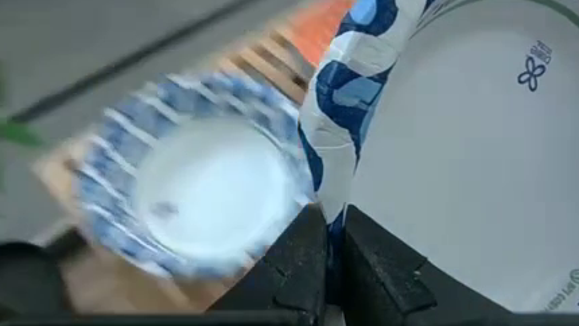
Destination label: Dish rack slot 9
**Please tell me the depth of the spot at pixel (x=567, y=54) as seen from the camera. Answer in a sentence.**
From the viewpoint of this photo, the spot at pixel (x=567, y=54) is 16.0 centimetres away.

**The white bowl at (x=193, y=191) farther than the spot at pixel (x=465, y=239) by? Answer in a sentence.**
Seen from the camera, the white bowl at (x=193, y=191) lies further off than the spot at pixel (x=465, y=239) by about 19.2 centimetres.

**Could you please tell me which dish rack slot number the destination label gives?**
The label gives dish rack slot 9.

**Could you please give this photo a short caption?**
Gripper near patterned dishes

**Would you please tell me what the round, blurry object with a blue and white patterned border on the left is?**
It is a dish, such as a plate or shallow bowl.

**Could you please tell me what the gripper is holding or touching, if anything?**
The gripper is holding something with a curvy blue and white pattern.

